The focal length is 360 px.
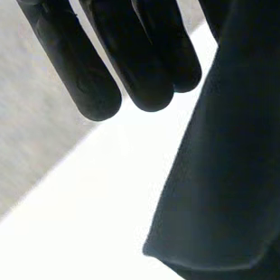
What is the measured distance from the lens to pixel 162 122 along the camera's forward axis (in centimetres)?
52.1

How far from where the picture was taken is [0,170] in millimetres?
674

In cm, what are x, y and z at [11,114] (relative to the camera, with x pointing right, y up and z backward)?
(-22.1, 4.6, -65.3)

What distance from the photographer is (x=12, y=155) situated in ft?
2.21

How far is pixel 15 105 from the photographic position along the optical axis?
65.0cm

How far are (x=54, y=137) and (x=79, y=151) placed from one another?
0.174 feet

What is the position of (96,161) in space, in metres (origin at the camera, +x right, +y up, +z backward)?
(-0.066, -0.033, -0.585)

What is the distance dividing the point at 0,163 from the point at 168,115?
1.082 ft

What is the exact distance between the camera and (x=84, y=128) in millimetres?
697

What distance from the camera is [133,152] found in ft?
1.71

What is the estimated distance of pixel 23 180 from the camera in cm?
69.1

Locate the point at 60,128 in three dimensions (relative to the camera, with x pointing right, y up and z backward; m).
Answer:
(-0.145, 0.022, -0.684)

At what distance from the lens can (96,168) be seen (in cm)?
56.7

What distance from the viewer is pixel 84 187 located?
1.825 ft

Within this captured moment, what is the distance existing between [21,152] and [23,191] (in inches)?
2.93

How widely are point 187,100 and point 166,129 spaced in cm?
5.4

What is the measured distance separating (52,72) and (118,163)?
23.4cm
